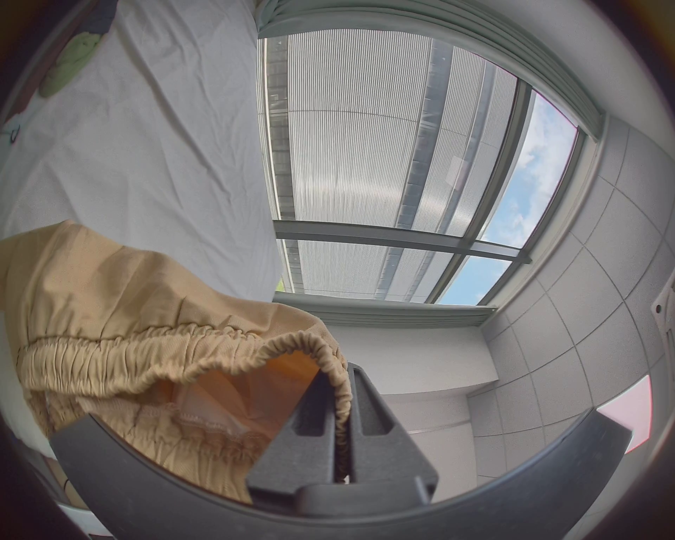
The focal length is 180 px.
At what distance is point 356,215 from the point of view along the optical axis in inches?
53.31

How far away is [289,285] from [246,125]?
4.598 ft

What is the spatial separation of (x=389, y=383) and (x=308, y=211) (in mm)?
1777

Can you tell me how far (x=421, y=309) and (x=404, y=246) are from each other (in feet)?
2.688

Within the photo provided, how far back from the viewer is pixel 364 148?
3.248 ft

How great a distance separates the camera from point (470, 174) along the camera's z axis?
1.012m

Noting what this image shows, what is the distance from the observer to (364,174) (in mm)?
1113

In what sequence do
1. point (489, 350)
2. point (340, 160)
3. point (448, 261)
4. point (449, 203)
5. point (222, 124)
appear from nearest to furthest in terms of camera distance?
point (222, 124)
point (340, 160)
point (449, 203)
point (448, 261)
point (489, 350)

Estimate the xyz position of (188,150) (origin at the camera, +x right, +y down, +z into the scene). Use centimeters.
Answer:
(-45.9, -37.2, 39.9)

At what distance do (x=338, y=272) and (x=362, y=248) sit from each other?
1.113 ft

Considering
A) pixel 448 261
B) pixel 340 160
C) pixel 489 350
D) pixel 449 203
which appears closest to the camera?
pixel 340 160

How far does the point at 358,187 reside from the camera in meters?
1.185

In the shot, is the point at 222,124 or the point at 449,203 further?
the point at 449,203

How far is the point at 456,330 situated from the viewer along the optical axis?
6.614ft

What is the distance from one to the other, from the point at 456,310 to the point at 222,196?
231.9 centimetres

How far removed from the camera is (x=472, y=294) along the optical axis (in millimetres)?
1837

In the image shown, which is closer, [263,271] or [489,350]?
[263,271]

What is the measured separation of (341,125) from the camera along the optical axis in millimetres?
894

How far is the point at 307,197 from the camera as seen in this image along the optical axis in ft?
4.134

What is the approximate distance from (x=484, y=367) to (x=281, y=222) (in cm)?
273.1

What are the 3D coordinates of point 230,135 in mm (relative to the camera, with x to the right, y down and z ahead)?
(-446, -565, 587)

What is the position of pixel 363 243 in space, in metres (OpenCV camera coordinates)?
(0.206, -0.206, 1.374)

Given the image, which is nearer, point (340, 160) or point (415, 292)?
point (340, 160)
